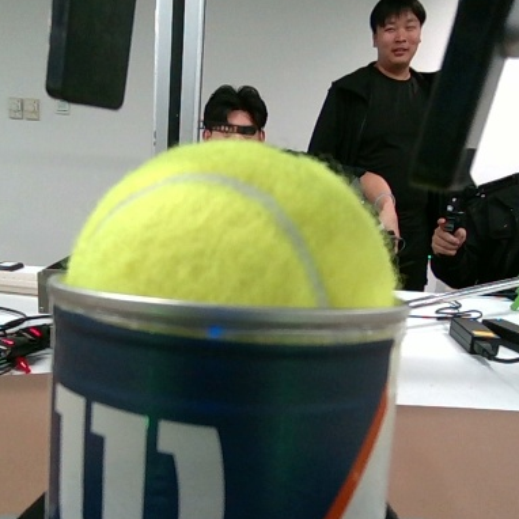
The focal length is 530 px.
**The yellow-green tennis ball — real length?**
I make the yellow-green tennis ball about 0.052 m.

